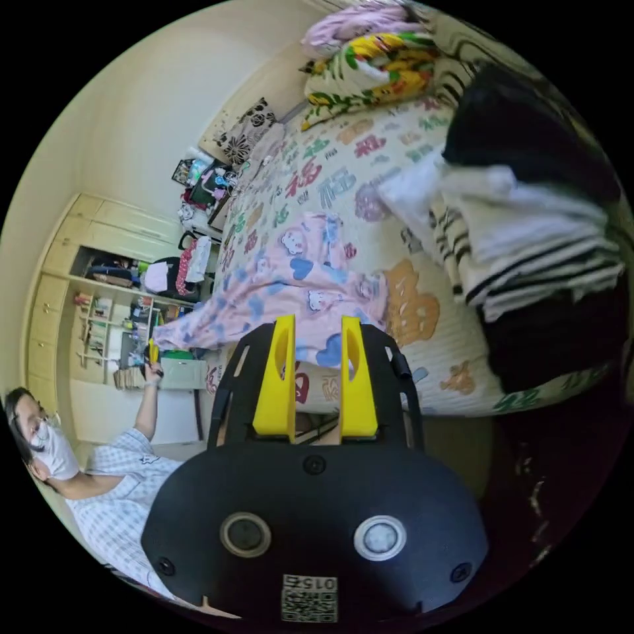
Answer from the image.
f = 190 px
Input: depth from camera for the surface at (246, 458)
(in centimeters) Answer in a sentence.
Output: The distance between the lens and the surface at (246, 458) is 4.5 cm.
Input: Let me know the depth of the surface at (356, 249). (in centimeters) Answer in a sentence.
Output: The camera sees the surface at (356, 249) at a depth of 47.3 cm.
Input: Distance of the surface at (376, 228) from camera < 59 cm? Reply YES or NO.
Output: YES
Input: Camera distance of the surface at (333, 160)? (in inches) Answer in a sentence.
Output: The estimated depth of the surface at (333, 160) from the camera is 24.2 in.
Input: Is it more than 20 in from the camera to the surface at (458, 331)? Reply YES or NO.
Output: NO
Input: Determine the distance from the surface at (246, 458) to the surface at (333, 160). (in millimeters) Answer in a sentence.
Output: The actual distance between the surface at (246, 458) and the surface at (333, 160) is close to 929 mm.
